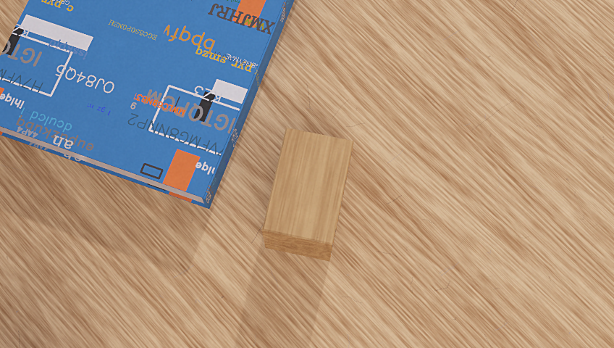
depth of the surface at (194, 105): 490 millimeters.
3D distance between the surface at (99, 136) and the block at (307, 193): 130 millimeters.
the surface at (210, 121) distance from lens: 488 millimeters.
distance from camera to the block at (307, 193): 452 millimeters.
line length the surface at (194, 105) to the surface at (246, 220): 75 millimeters.
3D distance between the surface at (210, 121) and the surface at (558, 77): 221 millimeters.
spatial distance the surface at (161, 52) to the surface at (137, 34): 20 millimeters.
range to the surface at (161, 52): 500 millimeters.
